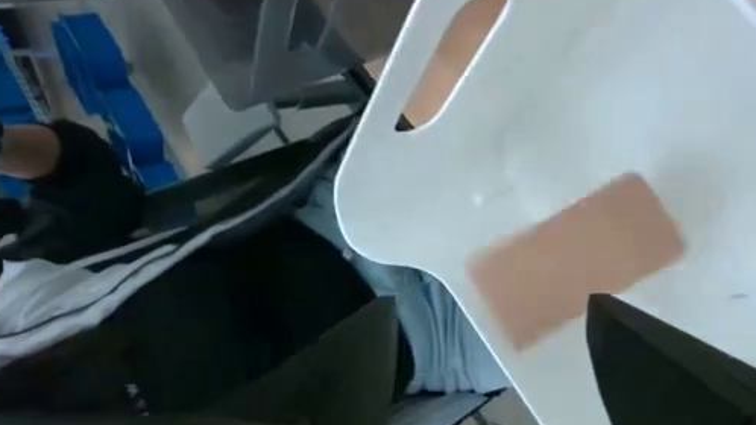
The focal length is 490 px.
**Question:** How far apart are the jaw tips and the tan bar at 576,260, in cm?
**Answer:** 7.6 cm

